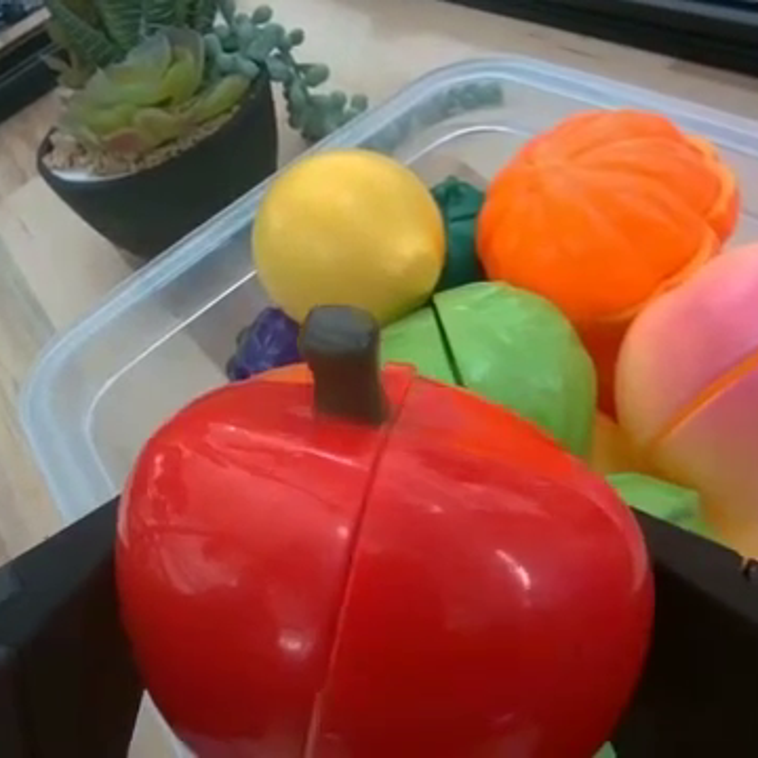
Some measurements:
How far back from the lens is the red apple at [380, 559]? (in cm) 5.7 centimetres
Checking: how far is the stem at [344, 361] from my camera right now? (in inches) 2.6 inches
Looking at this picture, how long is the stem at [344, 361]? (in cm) 1.1 centimetres
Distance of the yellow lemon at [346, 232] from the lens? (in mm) 148 millimetres
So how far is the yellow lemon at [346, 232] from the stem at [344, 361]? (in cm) 8.8 centimetres
